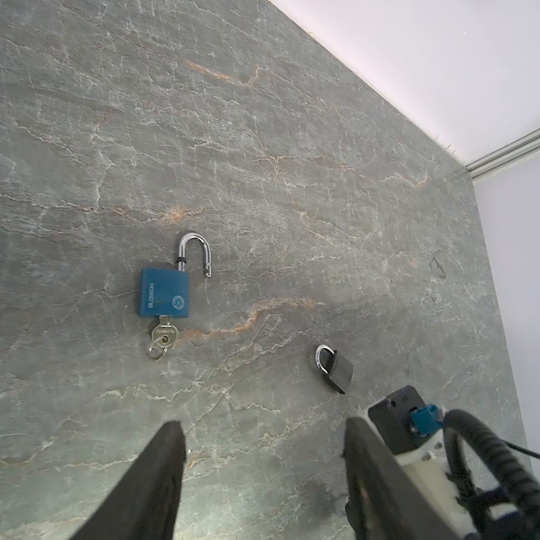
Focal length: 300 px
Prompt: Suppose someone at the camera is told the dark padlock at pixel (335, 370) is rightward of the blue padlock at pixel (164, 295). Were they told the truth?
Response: yes

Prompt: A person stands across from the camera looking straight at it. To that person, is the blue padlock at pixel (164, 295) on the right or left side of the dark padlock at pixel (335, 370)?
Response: right

